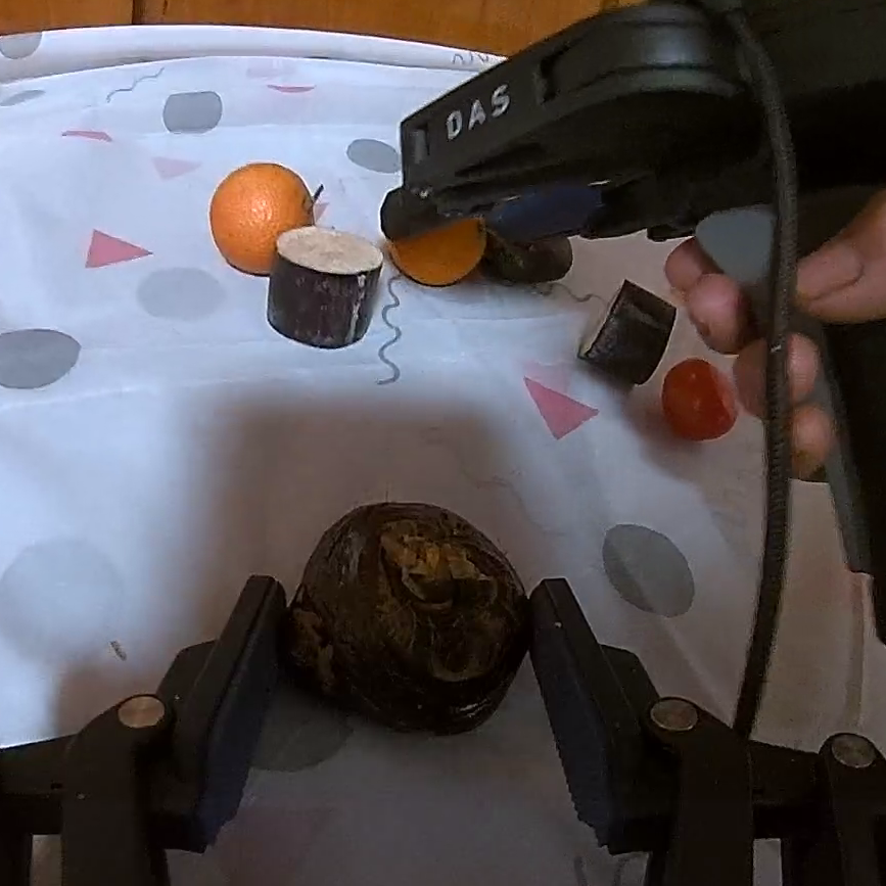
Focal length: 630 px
Given the red tomato located at (696,398), is the dark wrinkled fruit located at (407,618) left or right of it in the image? Format: JSON
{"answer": "left"}
To be at the red tomato located at (696,398), must the dark wrinkled fruit located at (407,618) go farther from the camera or closer to it? Format: JSON
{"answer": "farther"}
Robot gripper fingers open to 2 centimeters: is the dark wrinkled fruit located at (407,618) too wide to fit between them? Format: JSON
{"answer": true}
The direction from the dark wrinkled fruit located at (407,618) to the red tomato located at (696,398) in the image: down or up? Format: JSON
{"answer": "up"}
